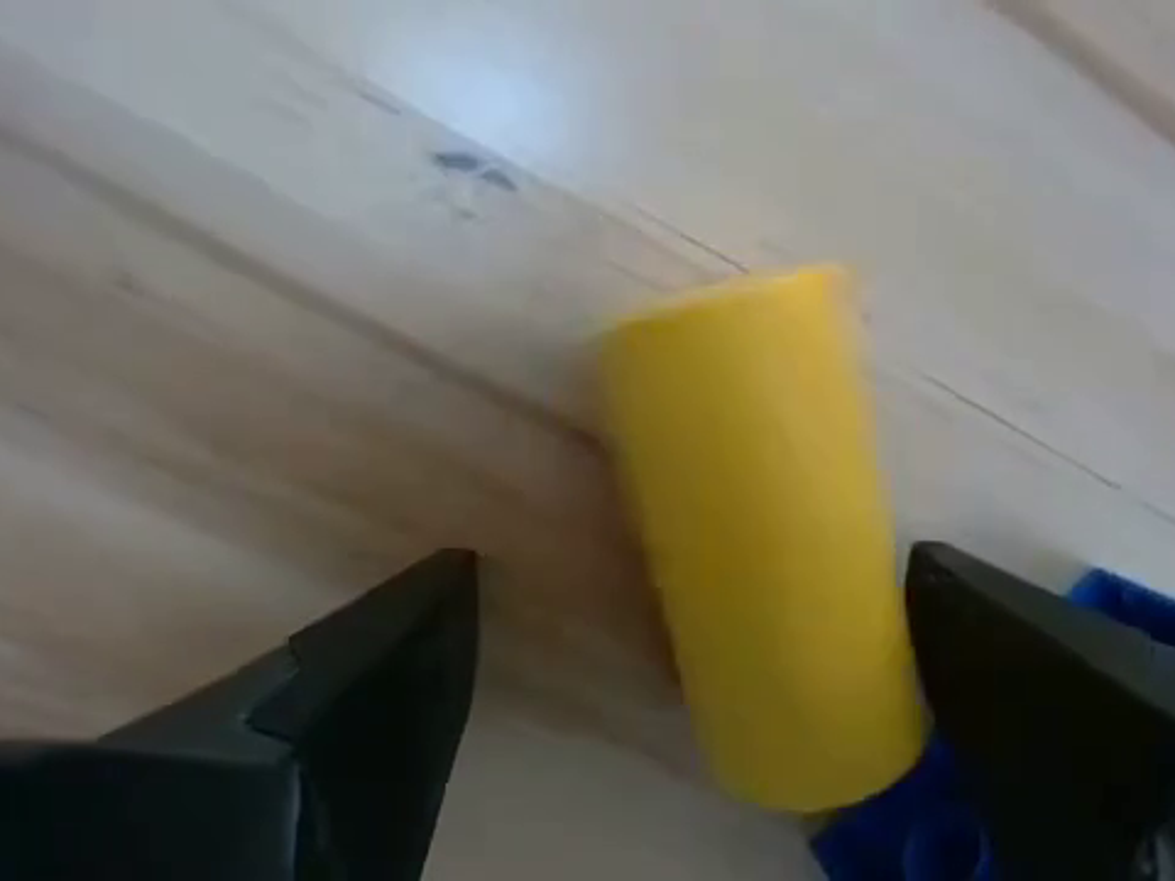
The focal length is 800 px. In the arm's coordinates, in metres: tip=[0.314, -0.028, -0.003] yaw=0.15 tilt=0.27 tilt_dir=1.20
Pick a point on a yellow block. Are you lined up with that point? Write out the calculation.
Yellow block: at (769, 529)
Going straight down, the gripper lands at: (692, 581)
Error right in the image ≈ 0.004 m
Error up in the image ≈ 0.012 m
Image right, in the arm's axes = (cos(yaw), sin(yaw)) = (cos(0.15), sin(0.15)) = (0.989, 0.149)
Image up, in the arm's axes = (-sin(yaw), cos(yaw)) = (-0.149, 0.989)
Move = error right · image right + error up · image up = 0.004 · (0.989, 0.149) + 0.012 · (-0.149, 0.989) = (0.002, 0.012) m
Target = tip + move = (0.314, -0.028) + (0.002, 0.012) = (0.316, -0.016) m
Length of the move = √(0.002² + 0.012²) = 0.012 m
Lined up (within 0.02 m)? 0.012 < 0.02, so yes
